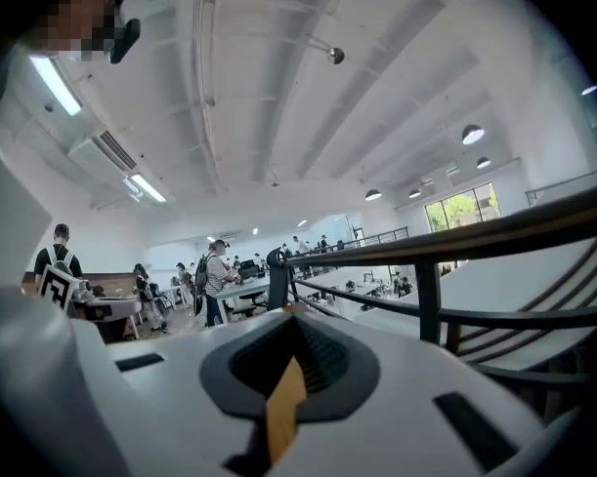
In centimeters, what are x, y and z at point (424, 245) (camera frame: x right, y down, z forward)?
(31.6, 1.7, 30.6)

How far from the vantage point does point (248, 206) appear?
428.4 centimetres

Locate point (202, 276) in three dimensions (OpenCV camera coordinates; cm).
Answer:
(-152.9, 61.3, 205.9)

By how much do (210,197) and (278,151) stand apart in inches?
94.19

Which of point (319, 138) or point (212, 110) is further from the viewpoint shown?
point (319, 138)

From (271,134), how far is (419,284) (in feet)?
11.327

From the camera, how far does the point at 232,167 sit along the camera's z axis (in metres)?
3.336

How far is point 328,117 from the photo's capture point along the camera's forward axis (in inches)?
106.47

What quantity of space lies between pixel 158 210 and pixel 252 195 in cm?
295.5

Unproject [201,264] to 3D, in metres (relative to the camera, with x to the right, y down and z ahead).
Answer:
(-1.574, 0.433, 2.113)

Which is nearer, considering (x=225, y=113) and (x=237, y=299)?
(x=225, y=113)

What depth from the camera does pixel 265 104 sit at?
2.029m

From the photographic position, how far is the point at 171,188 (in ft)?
9.814

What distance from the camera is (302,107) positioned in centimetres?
229.4

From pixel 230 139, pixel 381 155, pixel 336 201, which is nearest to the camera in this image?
pixel 230 139

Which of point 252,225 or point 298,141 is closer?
point 298,141

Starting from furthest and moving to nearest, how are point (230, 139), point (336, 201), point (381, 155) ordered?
point (336, 201) > point (381, 155) > point (230, 139)

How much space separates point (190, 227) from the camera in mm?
3678

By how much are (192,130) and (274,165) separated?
91.30 inches

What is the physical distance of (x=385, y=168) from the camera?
4729 millimetres

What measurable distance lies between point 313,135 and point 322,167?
143.1 centimetres

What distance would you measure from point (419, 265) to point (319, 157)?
4.393 meters

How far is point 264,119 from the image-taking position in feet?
7.699
